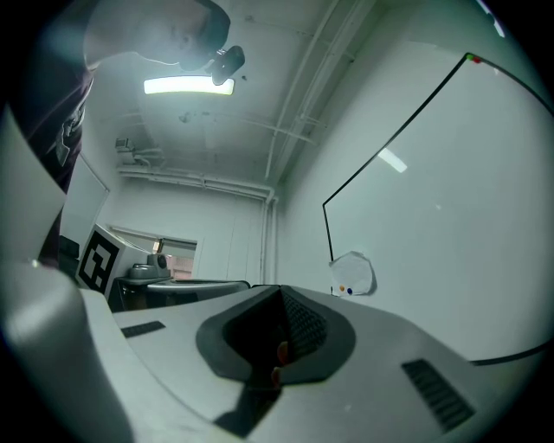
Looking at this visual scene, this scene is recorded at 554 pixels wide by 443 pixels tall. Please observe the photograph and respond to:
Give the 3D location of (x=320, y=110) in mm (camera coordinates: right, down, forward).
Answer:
(656, -1776, 1649)

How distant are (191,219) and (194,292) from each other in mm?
2490

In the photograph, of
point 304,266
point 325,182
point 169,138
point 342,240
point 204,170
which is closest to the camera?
point 342,240

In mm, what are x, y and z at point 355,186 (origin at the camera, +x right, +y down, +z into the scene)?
(421, -199, 653)

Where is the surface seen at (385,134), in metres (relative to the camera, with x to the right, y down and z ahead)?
(0.781, -0.646, 0.695)

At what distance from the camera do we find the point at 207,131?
1908mm

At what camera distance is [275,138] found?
6.500 feet

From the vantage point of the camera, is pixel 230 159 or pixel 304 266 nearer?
pixel 304 266

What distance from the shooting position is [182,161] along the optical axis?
2.395 meters

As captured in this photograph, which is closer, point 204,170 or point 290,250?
point 290,250

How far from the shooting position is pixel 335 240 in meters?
0.758

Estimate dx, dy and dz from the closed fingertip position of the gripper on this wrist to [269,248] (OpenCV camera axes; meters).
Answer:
(-0.163, 0.419, 2.201)

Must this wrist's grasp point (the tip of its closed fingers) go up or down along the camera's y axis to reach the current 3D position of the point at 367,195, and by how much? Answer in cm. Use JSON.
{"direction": "up", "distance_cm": 18.8}

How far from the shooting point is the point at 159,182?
214.2 centimetres

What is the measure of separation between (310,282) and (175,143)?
3.420m

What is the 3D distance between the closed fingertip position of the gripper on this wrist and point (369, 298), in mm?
606

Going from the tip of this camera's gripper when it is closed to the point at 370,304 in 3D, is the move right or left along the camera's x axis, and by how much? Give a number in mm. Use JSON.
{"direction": "right", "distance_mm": 404}

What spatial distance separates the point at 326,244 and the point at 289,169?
2.081 metres

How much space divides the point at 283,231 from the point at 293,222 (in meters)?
0.387

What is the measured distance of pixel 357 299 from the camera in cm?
52.1

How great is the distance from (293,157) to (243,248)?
6.633 feet

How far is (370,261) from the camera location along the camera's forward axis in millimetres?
502

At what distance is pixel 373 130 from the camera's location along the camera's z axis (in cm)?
80.2

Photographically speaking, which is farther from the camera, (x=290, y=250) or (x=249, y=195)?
(x=249, y=195)

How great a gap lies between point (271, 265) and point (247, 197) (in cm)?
142.1

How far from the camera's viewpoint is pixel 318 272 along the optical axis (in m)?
1.304

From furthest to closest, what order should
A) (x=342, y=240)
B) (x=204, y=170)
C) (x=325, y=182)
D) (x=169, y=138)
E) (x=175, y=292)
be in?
(x=204, y=170)
(x=169, y=138)
(x=325, y=182)
(x=342, y=240)
(x=175, y=292)
